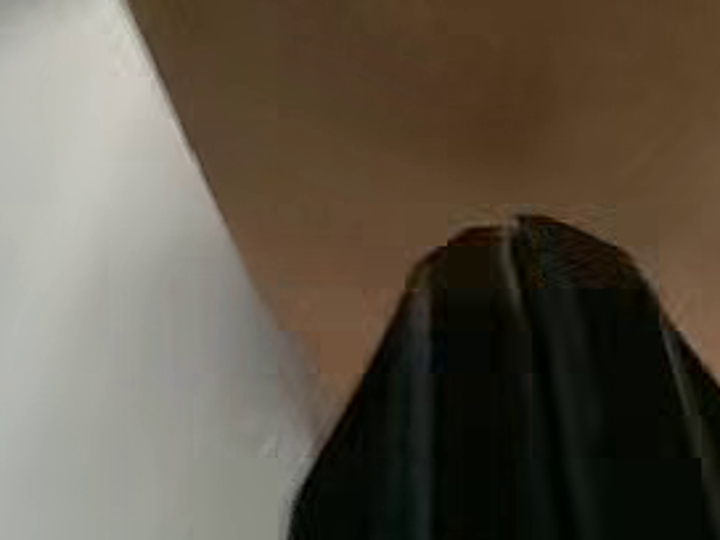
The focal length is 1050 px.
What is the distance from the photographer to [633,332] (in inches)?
2.78

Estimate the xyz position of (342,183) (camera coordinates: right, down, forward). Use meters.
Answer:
(-0.002, -0.008, 0.100)

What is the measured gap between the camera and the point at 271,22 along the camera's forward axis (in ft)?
0.274

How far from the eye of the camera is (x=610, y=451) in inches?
2.54

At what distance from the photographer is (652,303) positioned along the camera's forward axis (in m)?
0.072

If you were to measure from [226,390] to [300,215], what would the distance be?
0.090 meters

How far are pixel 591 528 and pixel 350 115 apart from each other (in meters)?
0.044

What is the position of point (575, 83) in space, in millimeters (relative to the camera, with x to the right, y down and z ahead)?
(17, -15, 83)

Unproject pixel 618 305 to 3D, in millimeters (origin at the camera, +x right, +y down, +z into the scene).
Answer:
(18, 2, 72)

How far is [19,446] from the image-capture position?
19.3 cm

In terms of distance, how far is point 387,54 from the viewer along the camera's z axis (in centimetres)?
8.4

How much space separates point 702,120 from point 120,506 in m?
0.131

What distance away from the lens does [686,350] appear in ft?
0.239

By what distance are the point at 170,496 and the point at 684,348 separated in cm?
12.6

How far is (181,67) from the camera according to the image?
9.1cm

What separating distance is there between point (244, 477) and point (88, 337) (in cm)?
4.5

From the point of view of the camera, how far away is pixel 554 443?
6.6cm
